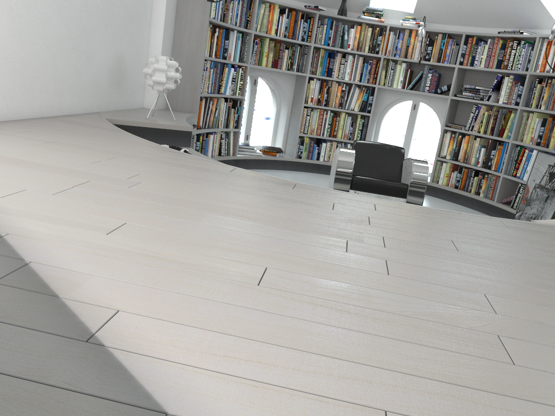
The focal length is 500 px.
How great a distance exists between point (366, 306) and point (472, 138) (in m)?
5.39

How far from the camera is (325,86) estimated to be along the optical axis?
257 inches

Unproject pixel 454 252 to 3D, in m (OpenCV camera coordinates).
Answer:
(0.63, 0.16, 1.80)

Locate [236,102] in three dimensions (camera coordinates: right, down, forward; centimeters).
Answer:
(-50, -127, 599)

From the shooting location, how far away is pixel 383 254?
1.65 m

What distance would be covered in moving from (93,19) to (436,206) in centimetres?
416

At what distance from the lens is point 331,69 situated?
6.52m

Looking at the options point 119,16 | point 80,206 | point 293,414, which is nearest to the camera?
point 293,414

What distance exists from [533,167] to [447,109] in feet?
4.57

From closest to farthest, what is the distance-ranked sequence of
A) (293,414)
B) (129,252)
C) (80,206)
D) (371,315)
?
(293,414) → (371,315) → (129,252) → (80,206)

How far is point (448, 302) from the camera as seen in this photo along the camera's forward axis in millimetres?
1347

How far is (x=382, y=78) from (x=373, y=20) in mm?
740

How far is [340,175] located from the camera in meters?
4.47

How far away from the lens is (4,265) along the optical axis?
3.78 ft

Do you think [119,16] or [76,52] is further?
[119,16]

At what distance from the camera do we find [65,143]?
2.63 meters

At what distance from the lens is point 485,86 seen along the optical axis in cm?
619

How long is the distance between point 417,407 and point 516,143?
5371 mm

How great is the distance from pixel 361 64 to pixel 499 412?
610 cm

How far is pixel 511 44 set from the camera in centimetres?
563

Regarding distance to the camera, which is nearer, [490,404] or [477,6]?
[490,404]

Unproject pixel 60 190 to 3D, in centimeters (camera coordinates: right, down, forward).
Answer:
(-77, -6, 178)

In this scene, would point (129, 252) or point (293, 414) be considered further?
point (129, 252)
